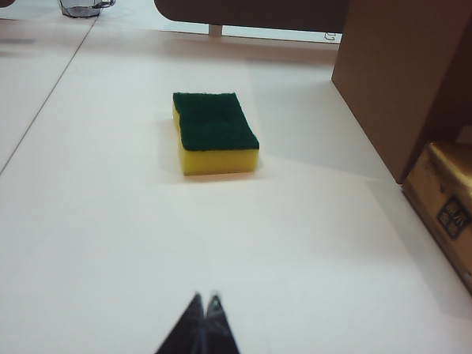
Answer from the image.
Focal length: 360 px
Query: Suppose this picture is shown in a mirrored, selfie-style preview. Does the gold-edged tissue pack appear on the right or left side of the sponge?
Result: left
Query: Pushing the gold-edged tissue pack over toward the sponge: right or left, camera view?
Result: left
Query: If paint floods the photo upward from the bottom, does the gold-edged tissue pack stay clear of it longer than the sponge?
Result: no
